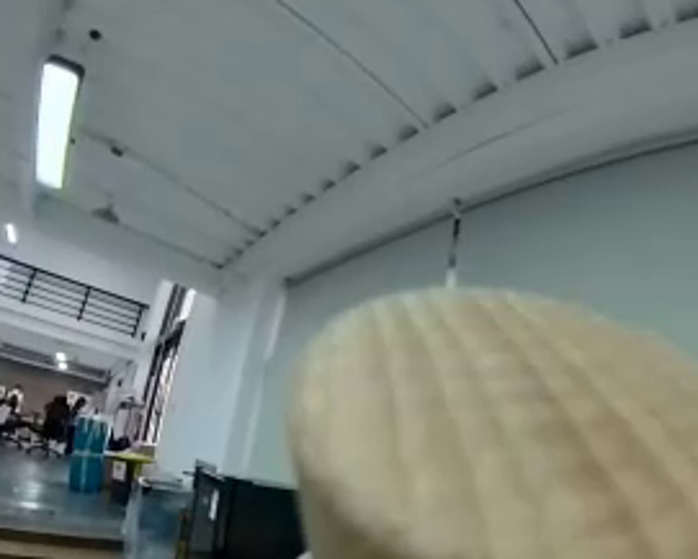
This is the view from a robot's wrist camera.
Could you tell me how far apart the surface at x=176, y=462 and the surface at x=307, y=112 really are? Around 10.9 ft, point to point.
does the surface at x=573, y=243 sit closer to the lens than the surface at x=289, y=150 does Yes
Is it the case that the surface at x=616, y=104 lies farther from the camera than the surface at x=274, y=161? No
